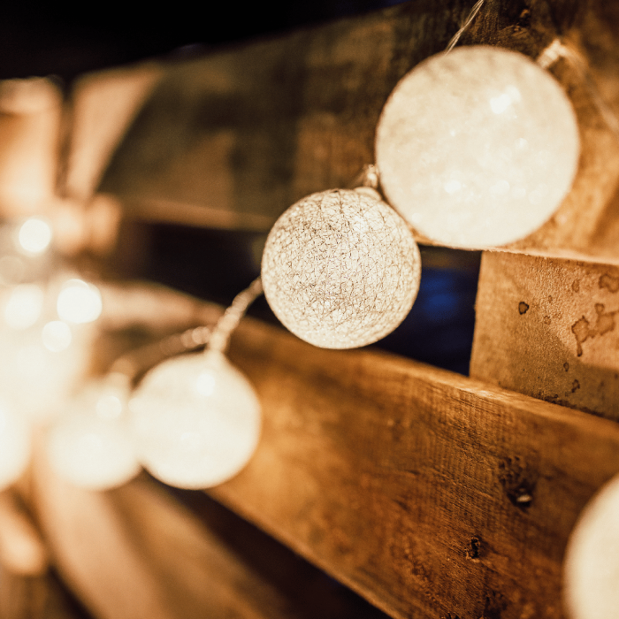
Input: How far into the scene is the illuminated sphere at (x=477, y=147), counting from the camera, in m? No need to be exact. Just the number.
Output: 0.15
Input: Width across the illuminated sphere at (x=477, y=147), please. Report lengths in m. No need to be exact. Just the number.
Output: 0.06
